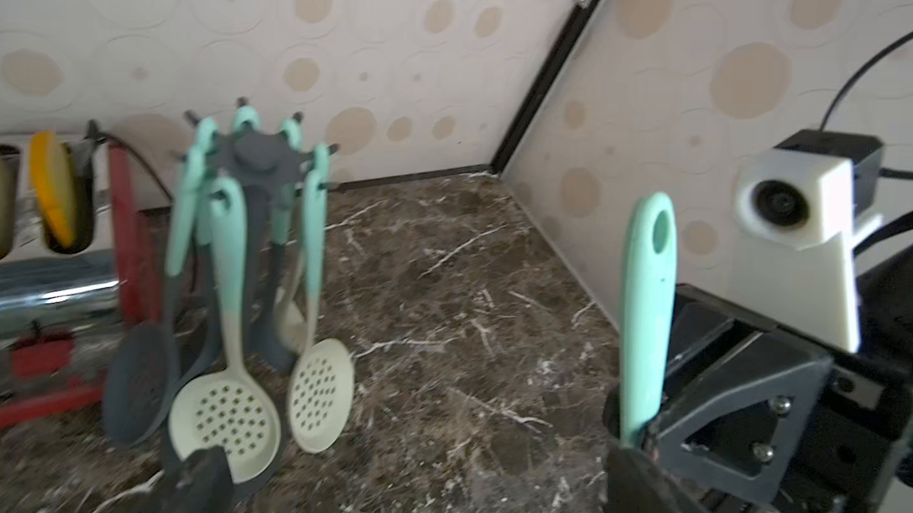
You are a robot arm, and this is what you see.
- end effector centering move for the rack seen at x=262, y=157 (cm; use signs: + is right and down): -9.2, -0.2
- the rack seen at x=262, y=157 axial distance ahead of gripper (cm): 18.8
